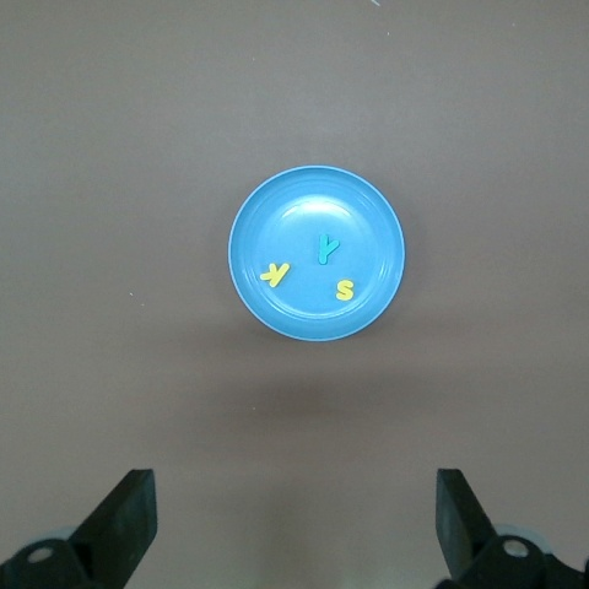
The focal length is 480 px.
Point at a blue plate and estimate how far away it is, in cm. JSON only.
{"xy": [317, 252], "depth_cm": 55.4}
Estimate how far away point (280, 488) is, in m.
0.61
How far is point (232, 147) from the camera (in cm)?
53.9
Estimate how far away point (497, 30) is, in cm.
52.1
